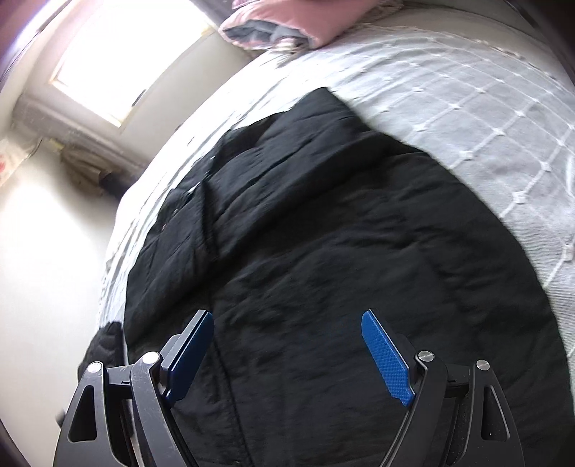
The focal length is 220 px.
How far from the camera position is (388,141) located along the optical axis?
0.15m

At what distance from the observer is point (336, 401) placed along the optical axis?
11.9 centimetres

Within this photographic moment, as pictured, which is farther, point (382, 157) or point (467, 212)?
point (382, 157)

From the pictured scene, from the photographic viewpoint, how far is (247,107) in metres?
0.49

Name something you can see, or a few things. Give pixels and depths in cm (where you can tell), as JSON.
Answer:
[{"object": "bright window", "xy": [125, 54]}, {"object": "large black garment", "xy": [323, 234], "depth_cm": 16.8}]

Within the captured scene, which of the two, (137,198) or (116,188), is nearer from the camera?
(137,198)

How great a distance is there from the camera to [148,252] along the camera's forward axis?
388mm

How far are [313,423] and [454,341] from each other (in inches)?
4.26

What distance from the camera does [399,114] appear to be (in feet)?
0.62

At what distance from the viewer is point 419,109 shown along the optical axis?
6.83 inches

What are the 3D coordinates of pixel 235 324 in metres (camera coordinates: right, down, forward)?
(-0.049, 0.069, 0.193)

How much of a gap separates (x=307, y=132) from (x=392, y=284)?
176 mm

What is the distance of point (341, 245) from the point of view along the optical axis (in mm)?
156

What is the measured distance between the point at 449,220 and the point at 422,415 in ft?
0.38

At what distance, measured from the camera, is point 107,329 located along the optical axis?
0.37 m

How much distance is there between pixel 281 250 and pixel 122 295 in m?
0.61

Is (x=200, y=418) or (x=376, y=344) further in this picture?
(x=200, y=418)

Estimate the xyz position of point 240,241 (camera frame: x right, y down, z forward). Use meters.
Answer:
(-0.046, -0.009, 0.210)
